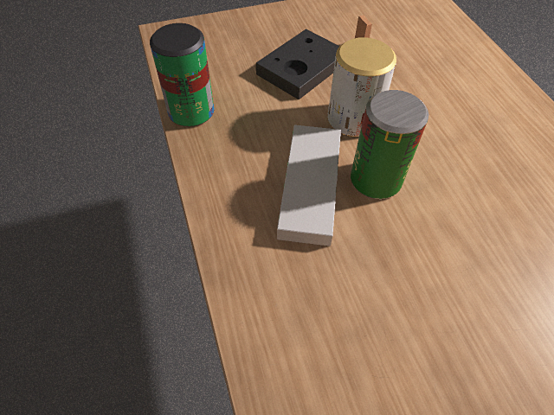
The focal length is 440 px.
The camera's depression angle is 55°.
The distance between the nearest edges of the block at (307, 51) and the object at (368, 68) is 4.8 cm.
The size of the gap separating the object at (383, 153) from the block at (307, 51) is 14.5 cm.
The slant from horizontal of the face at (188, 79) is 90°.
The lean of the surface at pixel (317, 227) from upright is 90°.
